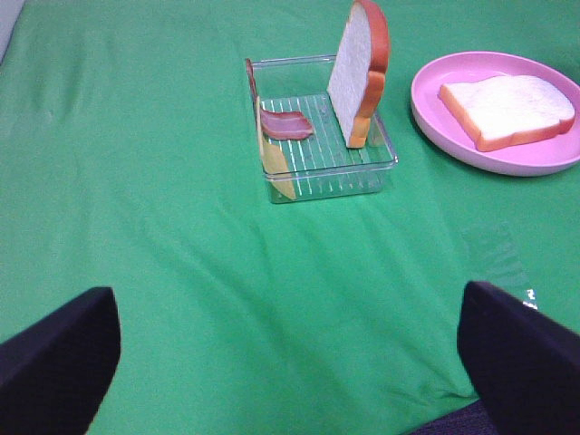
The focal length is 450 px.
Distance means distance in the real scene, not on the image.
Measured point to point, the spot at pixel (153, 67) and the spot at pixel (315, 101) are 230 millimetres apart.
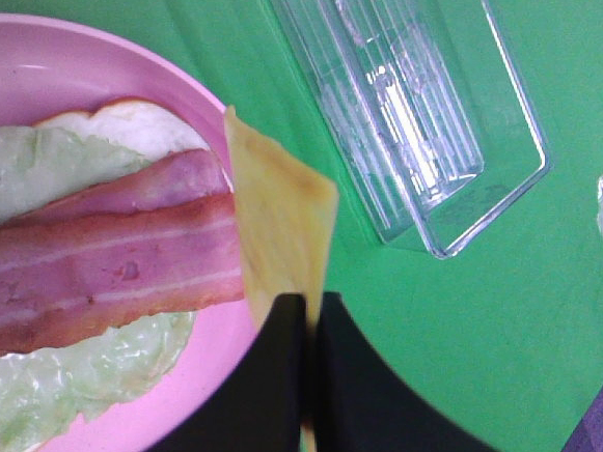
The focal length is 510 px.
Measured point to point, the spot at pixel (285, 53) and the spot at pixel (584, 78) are 338 millimetres apart.
